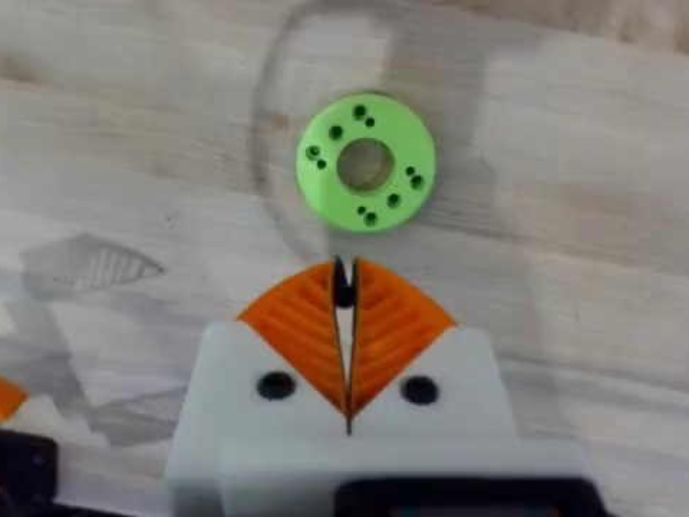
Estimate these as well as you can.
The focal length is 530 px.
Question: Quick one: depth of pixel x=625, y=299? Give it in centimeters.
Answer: About 38.3 centimeters.

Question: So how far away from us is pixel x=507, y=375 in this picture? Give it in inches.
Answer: About 16.0 inches.

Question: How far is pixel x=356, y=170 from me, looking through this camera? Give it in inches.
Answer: About 13.8 inches.

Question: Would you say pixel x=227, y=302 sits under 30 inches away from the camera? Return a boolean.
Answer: True

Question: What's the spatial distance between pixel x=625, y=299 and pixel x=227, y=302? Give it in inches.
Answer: About 11.4 inches.

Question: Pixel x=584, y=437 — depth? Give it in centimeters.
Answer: About 42.5 centimeters.

